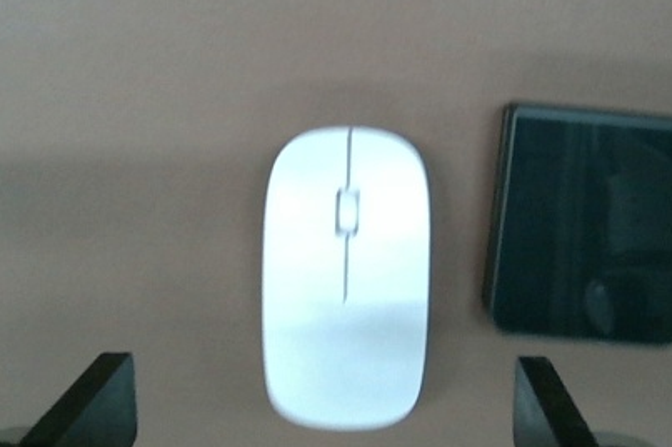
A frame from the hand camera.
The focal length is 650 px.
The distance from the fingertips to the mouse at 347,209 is 7 cm.
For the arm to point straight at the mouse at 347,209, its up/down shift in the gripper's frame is 4 cm up.
